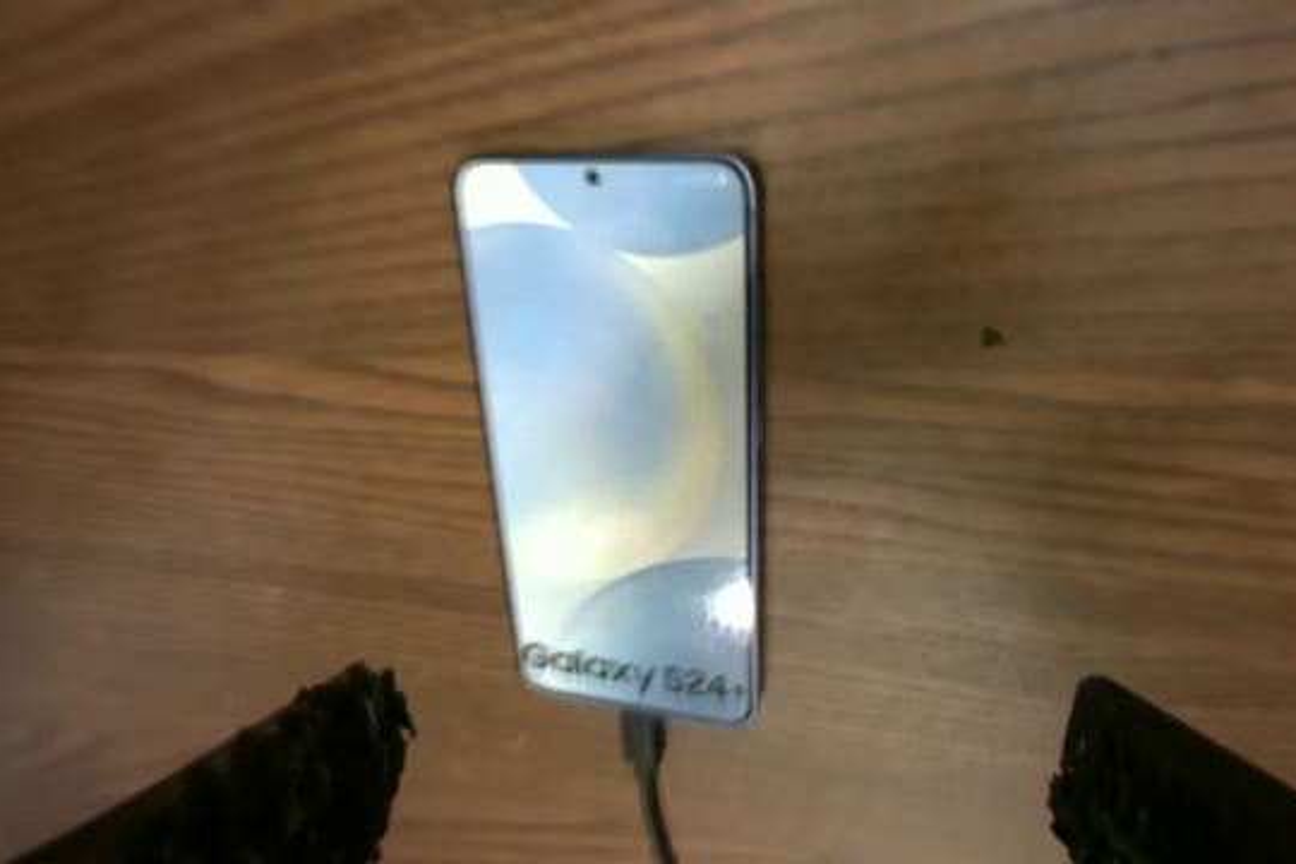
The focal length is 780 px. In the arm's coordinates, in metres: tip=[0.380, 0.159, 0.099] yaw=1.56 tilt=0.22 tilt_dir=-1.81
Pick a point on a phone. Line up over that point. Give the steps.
Phone: pixel (608, 238)
Where the gripper would land: (836, 412)
Error right in the picture ≈ -0.054 m
Error up in the picture ≈ 0.041 m
Picture right, in the arm's axes = (cos(yaw), sin(yaw)) = (cos(1.56), sin(1.56)) = (0.011, 1.000)
Picture up, in the arm's axes = (-sin(yaw), cos(yaw)) = (-1.000, 0.011)
Move = error right × picture right + error up × picture up = -0.054 × (0.011, 1.000) + 0.041 × (-1.000, 0.011) = (-0.042, -0.054) m
Goal = tip + move = (0.380, 0.159) + (-0.042, -0.054) = (0.338, 0.105) m
Distance to move = √((-0.042)² + (-0.054)²) = 0.068 m
Already lined up (within 0.02 m)? 0.068 ≥ 0.02, so no
